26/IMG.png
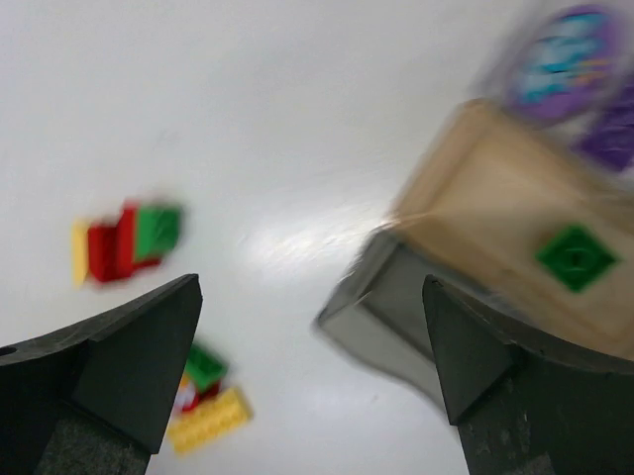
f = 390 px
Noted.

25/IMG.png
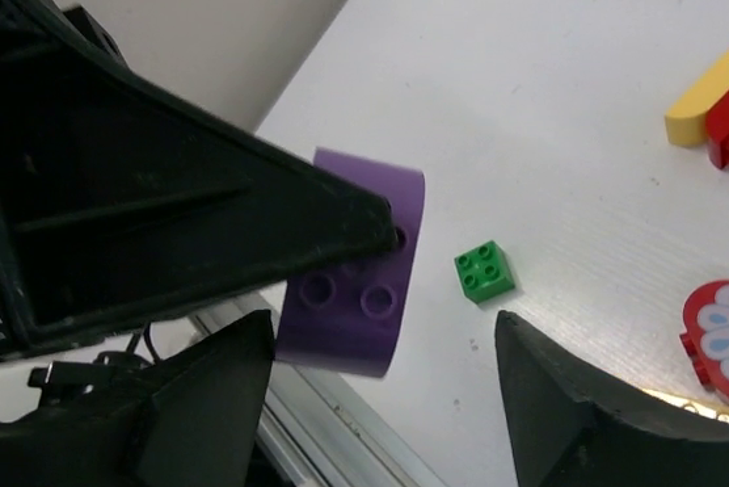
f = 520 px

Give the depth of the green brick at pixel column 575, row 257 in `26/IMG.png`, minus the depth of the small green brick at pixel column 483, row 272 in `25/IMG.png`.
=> -4.7 in
